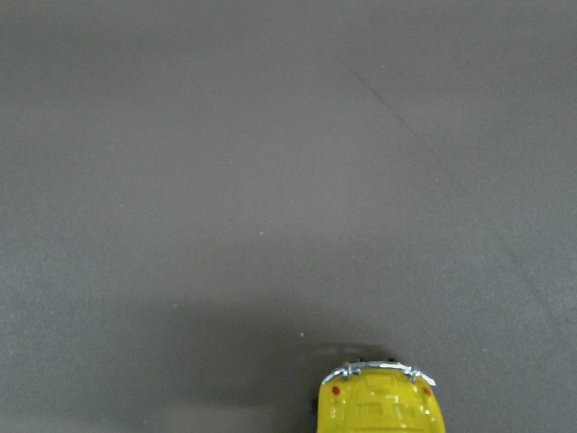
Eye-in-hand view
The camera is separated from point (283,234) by 17.1 centimetres.
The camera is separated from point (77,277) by 16.9 centimetres.
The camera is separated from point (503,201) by 17.3 centimetres.
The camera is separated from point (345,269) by 17.2 centimetres.
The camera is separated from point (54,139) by 16.9 centimetres.
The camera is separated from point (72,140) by 16.9 centimetres.
